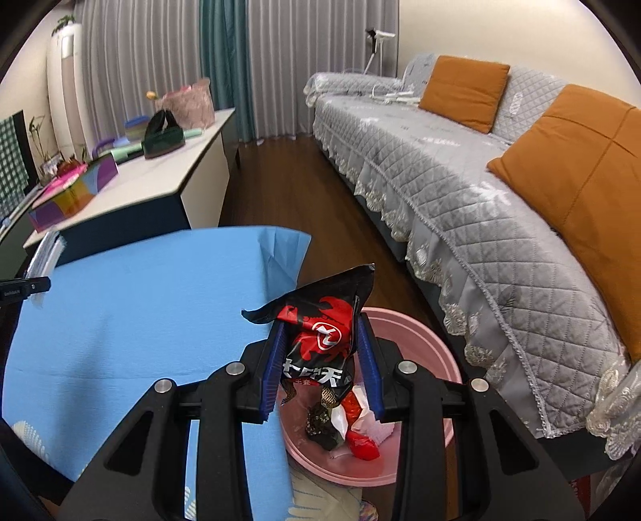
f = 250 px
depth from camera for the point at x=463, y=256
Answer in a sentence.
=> The depth is 17in.
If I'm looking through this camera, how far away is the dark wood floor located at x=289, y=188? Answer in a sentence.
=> The depth is 49in.
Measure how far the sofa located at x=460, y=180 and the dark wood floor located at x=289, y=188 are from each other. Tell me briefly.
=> Straight line: 39in.
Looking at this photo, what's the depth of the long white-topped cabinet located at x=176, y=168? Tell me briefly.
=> Looks like 18in.
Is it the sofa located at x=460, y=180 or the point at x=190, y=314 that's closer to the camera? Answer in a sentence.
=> It looks like the point at x=190, y=314 is nearer.
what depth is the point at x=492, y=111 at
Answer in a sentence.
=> I'd estimate 29in.
